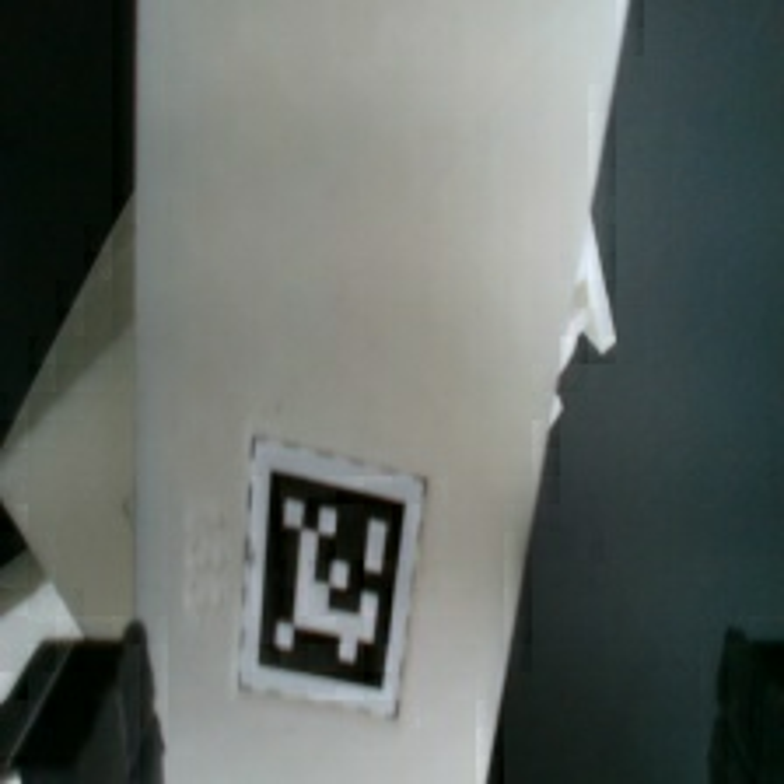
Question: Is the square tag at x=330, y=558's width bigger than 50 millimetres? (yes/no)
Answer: no

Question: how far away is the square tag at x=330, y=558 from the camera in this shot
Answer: The depth of the square tag at x=330, y=558 is 86 millimetres.

